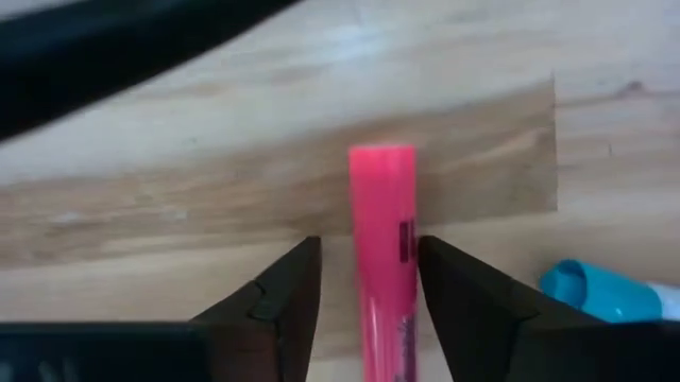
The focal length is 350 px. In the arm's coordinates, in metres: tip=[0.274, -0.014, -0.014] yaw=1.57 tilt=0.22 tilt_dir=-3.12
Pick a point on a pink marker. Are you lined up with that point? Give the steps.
Pink marker: at (384, 255)
Spot straight below the gripper: (374, 254)
Gap right in the image ≈ 0.003 m
Gap up in the image ≈ 0.002 m
Image right, in the arm's axes = (cos(yaw), sin(yaw)) = (cos(1.57), sin(1.57)) = (0.001, 1.000)
Image up, in the arm's axes = (-sin(yaw), cos(yaw)) = (-1.000, 0.001)
Move = gap right × image right + gap up × image up = 0.003 × (0.001, 1.000) + 0.002 × (-1.000, 0.001) = (-0.002, 0.003) m
Goal = tip + move = (0.274, -0.014) + (-0.002, 0.003) = (0.272, -0.011) m
Length of the move = √((-0.002)² + 0.003²) = 0.004 m
Lined up (within 0.02 m)? 0.004 < 0.02, so yes
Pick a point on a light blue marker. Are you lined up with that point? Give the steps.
Light blue marker: at (600, 292)
Spot straight below the gripper: (374, 254)
Gap right in the image ≈ 0.065 m
Gap up in the image ≈ -0.008 m
Image right, in the arm's axes = (cos(yaw), sin(yaw)) = (cos(1.57), sin(1.57)) = (0.001, 1.000)
Image up, in the arm's axes = (-sin(yaw), cos(yaw)) = (-1.000, 0.001)
Move = gap right × image right + gap up × image up = 0.065 × (0.001, 1.000) + (-0.008) × (-1.000, 0.001) = (0.008, 0.065) m
Goal = tip + move = (0.274, -0.014) + (0.008, 0.065) = (0.282, 0.051) m
Length of the move = √(0.008² + 0.065²) = 0.065 m
Lined up (within 0.02 m)? 0.065 ≥ 0.02, so no
